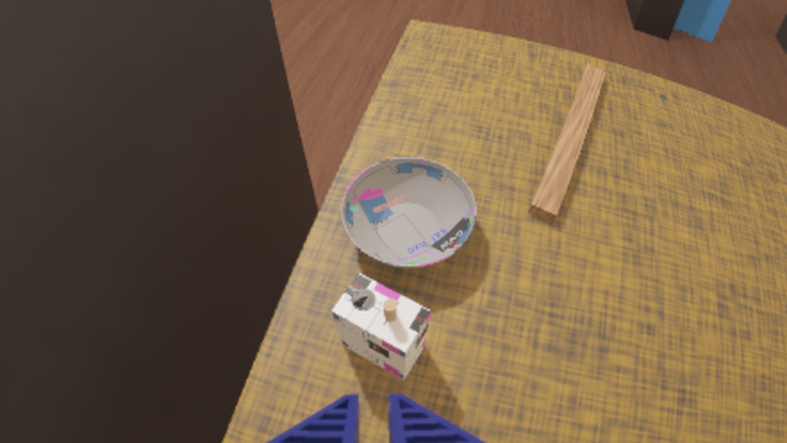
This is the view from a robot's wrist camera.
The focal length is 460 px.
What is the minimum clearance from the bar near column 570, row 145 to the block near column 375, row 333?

About 18.1cm

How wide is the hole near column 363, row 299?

About 1.8cm

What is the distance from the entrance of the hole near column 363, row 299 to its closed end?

About 1.4cm

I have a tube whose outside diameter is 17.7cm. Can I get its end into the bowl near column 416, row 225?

No

